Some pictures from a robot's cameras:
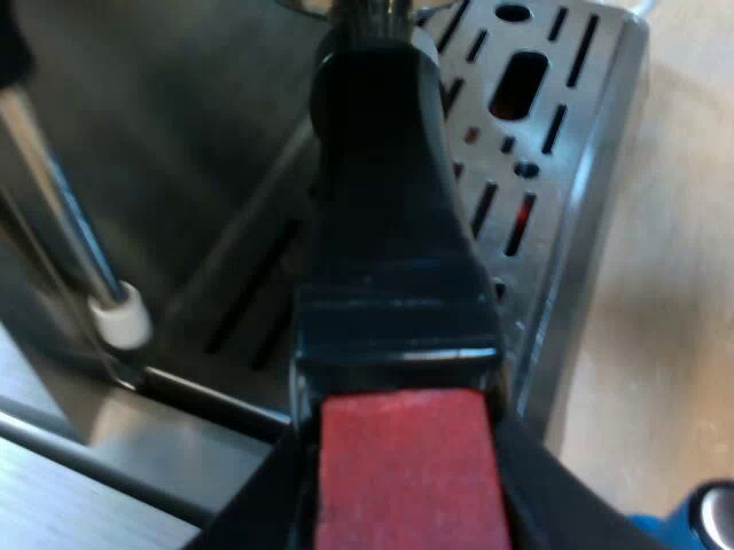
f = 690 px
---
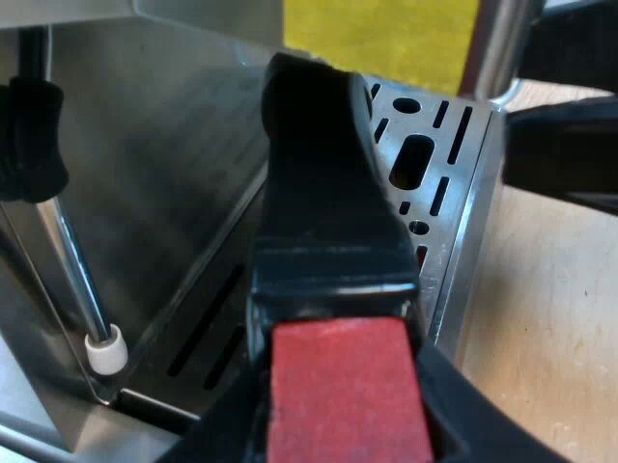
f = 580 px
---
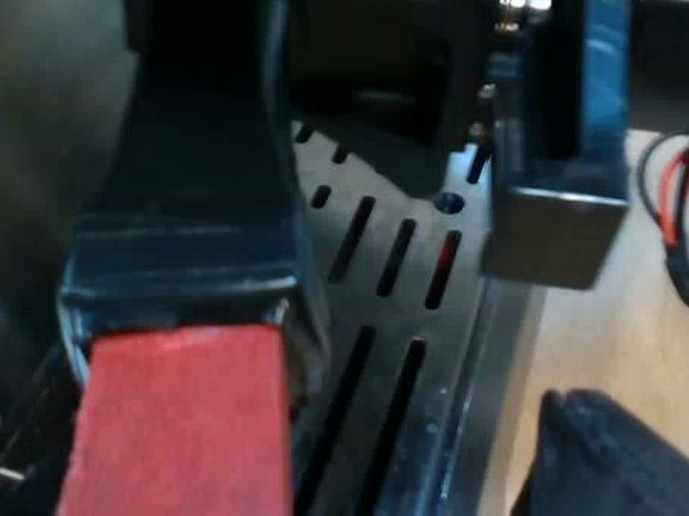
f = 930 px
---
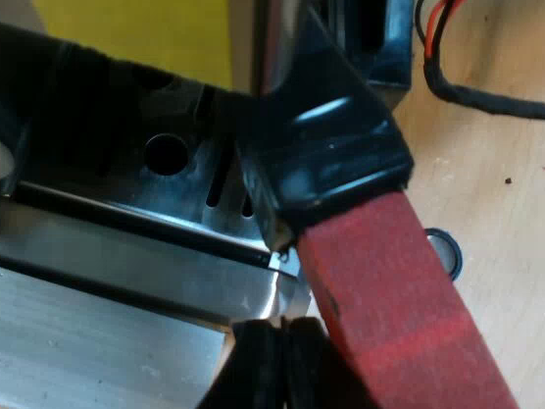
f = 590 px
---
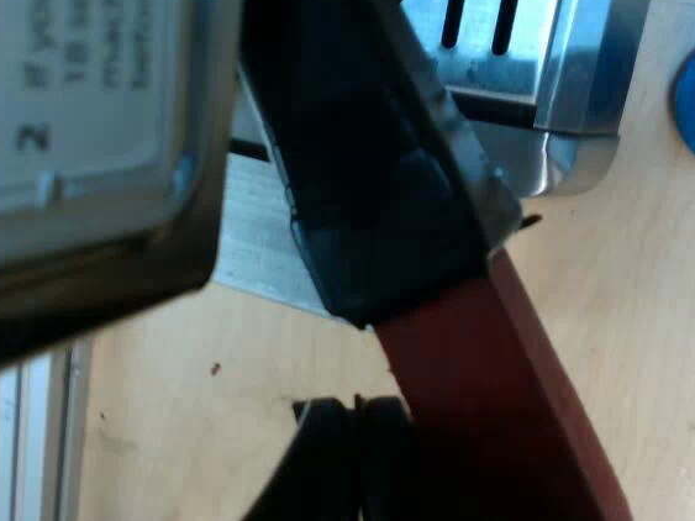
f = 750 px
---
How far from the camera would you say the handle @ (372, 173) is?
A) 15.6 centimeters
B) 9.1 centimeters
B
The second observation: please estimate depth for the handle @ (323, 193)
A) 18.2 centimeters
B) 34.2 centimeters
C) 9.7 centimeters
C
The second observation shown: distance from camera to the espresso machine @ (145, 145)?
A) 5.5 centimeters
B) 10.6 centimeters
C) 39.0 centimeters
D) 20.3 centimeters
D
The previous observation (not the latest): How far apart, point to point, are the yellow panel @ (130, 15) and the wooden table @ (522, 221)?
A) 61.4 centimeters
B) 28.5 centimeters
B
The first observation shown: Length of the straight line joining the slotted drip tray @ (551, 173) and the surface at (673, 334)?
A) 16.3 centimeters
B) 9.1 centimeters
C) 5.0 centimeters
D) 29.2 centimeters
B
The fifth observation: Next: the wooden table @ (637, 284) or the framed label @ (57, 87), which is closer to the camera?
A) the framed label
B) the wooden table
A
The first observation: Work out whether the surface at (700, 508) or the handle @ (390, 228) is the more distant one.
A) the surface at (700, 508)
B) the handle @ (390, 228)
A
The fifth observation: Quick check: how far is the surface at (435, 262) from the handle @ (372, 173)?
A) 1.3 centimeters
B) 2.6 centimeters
A
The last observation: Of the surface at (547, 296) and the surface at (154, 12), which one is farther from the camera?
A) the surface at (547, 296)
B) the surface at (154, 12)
A
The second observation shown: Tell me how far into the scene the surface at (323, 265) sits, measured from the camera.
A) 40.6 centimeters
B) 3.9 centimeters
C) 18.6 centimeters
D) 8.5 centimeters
D
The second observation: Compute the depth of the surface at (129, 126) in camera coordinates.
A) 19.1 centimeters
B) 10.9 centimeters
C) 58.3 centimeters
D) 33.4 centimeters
A
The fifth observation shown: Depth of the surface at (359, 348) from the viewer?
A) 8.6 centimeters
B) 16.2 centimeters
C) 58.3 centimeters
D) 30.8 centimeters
D
